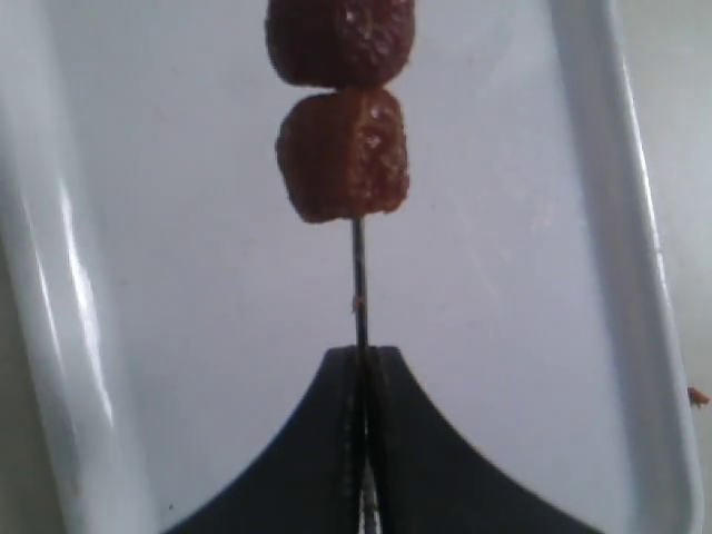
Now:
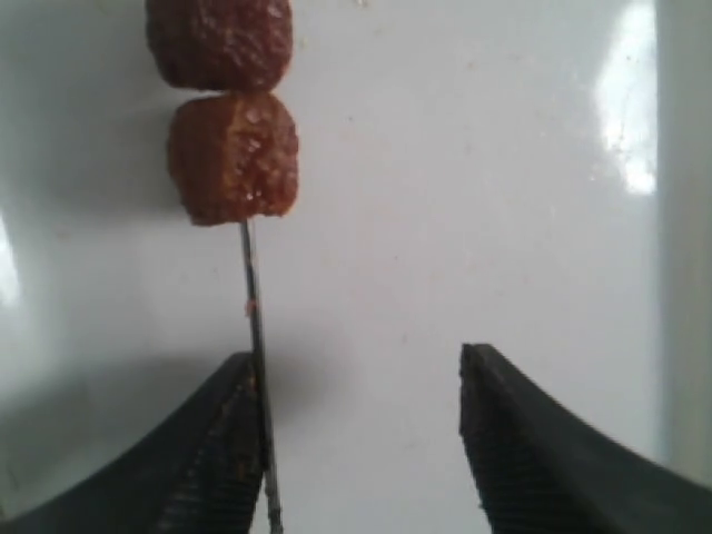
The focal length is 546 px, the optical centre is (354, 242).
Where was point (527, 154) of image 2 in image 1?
[480, 211]
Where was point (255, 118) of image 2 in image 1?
moved
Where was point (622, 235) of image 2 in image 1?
[565, 274]
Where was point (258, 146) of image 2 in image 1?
moved
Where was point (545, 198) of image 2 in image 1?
[499, 245]
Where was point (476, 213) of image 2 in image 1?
[445, 257]
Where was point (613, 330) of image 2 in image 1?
[570, 355]
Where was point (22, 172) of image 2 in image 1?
[106, 232]
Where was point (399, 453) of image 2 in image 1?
hidden
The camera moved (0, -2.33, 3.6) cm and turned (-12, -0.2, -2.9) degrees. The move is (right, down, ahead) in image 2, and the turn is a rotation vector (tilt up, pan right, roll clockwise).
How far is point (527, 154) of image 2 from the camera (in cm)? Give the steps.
In image 1: (480, 211)
Lens distortion: small
With the camera's turn undone = (480, 211) rotated by (12, 0.2, 2.9) degrees = (491, 100)
Shift in y = 100 - 154 = -54 px
Pixels from centre = 100 - 242 = -142 px
Depth = (focal length × move down - pixels from centre × move ahead) / shift = (546 × (-2.33) - (-142) × 3.6) / (-54) = (-1272.18 - (-511.2)) / (-54) = -760.98 / (-54) = 14.1 cm
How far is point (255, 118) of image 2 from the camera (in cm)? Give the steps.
In image 1: it moved, so can't triangulate
Depth ≈ 9.3 cm
